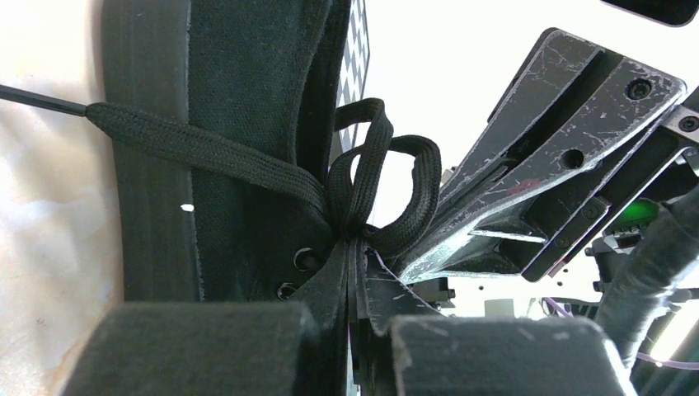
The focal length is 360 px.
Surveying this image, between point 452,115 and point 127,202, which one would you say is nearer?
point 127,202

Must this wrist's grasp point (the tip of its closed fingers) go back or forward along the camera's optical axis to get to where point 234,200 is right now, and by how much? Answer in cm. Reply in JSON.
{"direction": "back", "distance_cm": 2.5}

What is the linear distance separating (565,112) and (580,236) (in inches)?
2.19

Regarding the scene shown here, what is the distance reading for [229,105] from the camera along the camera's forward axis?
0.119 m

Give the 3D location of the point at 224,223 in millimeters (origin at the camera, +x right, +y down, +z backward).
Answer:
(-45, 9, -122)

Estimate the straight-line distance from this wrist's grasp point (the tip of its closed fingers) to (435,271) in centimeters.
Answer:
3.6

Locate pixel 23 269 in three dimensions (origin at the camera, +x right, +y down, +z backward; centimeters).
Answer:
(-8.2, 1.8, -8.7)

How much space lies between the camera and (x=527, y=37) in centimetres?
62.6

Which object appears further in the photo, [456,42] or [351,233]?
[456,42]

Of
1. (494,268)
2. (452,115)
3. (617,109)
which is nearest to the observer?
(617,109)

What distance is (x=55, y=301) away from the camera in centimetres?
9.4

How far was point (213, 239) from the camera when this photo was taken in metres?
0.119

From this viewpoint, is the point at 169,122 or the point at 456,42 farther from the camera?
the point at 456,42

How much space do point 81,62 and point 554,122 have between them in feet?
0.559

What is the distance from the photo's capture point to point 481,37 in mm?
635

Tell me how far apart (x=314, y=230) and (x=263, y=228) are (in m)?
0.019

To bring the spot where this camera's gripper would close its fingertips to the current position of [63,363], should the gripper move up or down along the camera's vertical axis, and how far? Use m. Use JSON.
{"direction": "down", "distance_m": 0.026}

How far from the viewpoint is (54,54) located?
95mm

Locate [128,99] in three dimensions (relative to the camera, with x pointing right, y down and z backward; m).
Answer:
(-0.070, -0.030, -0.108)

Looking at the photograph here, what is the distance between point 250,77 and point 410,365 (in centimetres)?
11.4

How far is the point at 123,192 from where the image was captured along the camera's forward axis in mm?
112

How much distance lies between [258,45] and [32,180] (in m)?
0.076

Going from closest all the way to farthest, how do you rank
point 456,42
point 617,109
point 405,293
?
point 405,293
point 617,109
point 456,42

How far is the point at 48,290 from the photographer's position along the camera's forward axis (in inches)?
3.64

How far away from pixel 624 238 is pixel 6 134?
0.323 m

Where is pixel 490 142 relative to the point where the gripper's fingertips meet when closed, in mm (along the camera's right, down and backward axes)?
(57, -43, -1)

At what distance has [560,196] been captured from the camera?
6.22 inches
